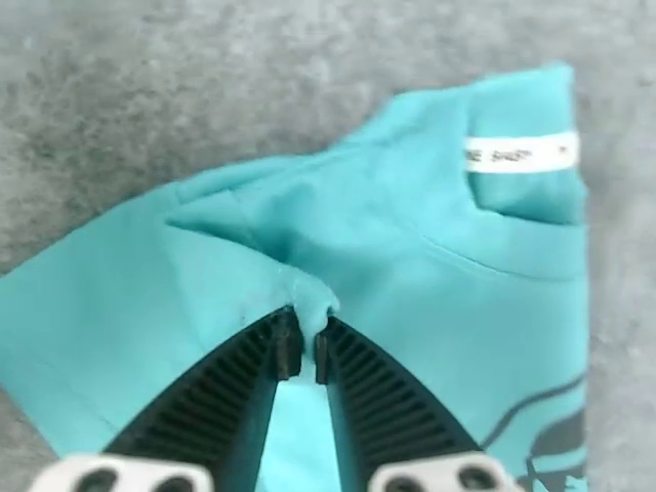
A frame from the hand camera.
depth check: the spot at (69, 367) vs the white neck tag at pixel (518, 155), which is farther
=> the spot at (69, 367)
Along the viewing direction, how far away is the spot at (510, 462)? Roughly is fine.
=> 17 cm
Which is further into the scene, the spot at (524, 23) or the spot at (248, 459)?
=> the spot at (524, 23)
Let me know the depth of the spot at (558, 235). Roughly is fine.
=> 15 cm
Work out how far the spot at (487, 199) is from the camera's viewpoint. Roughly is fine.
=> 15 cm
What's the z-distance of the spot at (573, 168) from the camera? Roughly is fine.
=> 15 cm
